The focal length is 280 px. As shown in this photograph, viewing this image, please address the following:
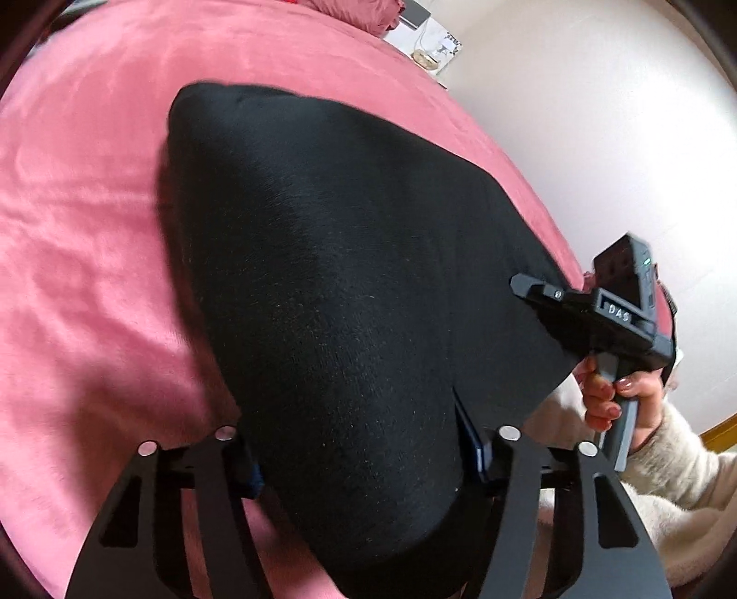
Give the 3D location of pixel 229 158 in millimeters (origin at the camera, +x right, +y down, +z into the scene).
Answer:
(-53, -56, 86)

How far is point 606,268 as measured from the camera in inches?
8.73

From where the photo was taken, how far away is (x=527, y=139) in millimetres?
1344

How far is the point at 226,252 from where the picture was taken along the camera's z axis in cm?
8.1

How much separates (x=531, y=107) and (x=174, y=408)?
6.731ft

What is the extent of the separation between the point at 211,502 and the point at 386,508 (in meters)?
0.045

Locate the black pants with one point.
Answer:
(349, 286)

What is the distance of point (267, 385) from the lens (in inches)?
2.83

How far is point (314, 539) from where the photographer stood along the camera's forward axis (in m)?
0.062

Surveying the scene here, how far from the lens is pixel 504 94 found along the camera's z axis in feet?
4.399

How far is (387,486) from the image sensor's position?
64mm

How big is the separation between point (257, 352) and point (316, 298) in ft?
0.074

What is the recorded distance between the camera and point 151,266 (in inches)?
3.87

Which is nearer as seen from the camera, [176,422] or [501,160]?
[176,422]

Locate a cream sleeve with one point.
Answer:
(667, 452)

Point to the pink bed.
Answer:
(92, 194)

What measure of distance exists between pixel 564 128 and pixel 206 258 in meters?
1.893

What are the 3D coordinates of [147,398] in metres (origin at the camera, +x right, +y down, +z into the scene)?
(-0.089, 0.036, 0.083)

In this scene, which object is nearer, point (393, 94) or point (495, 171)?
point (393, 94)

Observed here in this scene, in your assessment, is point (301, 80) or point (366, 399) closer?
point (366, 399)
